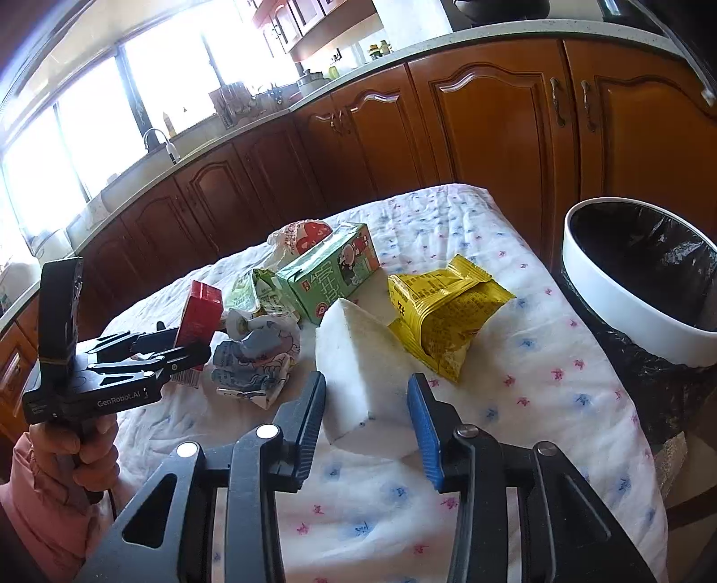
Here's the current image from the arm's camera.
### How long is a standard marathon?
A standard marathon is about 42.2 kilometres long.

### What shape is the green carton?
A rectangular box.

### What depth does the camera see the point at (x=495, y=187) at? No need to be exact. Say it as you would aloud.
six hundred twenty-one millimetres

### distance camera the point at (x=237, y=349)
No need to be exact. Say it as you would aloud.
one hundred fifty-nine millimetres

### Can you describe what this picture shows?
A black gripper reaches toward a white block on a cloth-covered table with wrappers and small boxes, in a kitchen with brown wooden cabinets, while a hand holds another gripper on the left.

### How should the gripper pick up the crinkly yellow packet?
Pinch it gently.

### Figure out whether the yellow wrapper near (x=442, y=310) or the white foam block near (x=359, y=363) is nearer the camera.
the white foam block

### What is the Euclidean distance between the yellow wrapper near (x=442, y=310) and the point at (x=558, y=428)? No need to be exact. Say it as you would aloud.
eighty-seven millimetres

